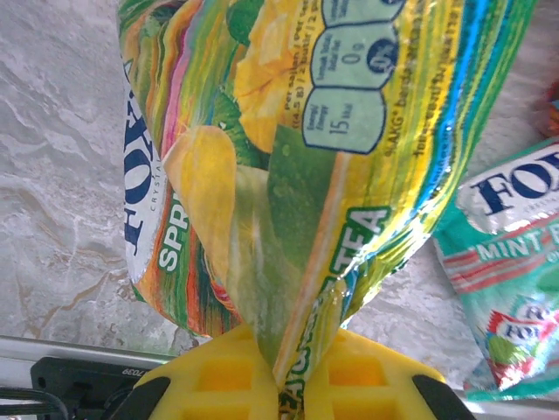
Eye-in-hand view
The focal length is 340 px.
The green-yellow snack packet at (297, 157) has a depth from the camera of 0.06 metres.
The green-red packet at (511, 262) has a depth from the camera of 0.18 metres.
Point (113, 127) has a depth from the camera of 0.22 metres.
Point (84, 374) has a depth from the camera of 0.27 metres.
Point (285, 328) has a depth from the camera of 0.06 metres.
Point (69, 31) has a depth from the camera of 0.21 metres.
